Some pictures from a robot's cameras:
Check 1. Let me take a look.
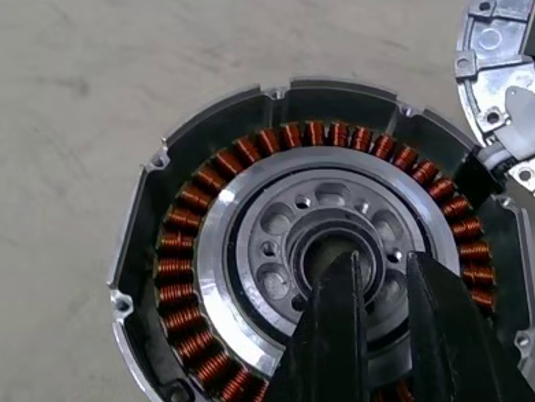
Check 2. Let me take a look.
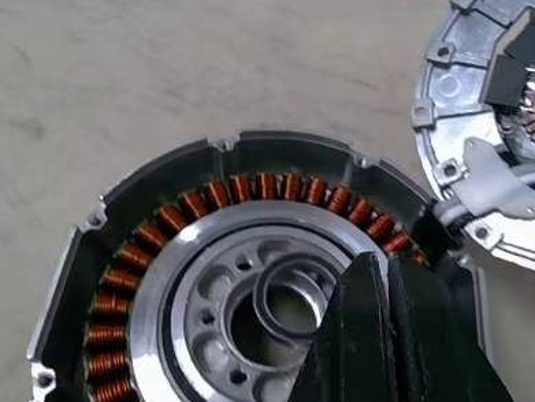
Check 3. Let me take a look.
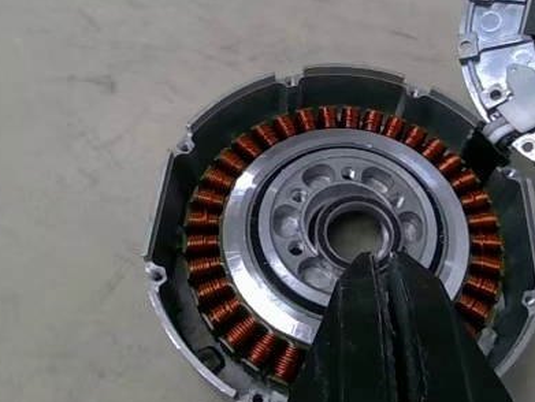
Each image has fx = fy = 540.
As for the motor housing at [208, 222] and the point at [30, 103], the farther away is the point at [30, 103].
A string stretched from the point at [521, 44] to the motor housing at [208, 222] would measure 7.7 cm.
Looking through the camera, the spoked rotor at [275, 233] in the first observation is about 10.3 cm away.
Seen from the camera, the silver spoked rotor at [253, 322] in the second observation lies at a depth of 10.2 cm.
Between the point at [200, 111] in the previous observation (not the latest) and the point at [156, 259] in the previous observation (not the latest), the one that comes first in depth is the point at [156, 259] in the previous observation (not the latest).
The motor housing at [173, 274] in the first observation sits 9.9 cm from the camera.
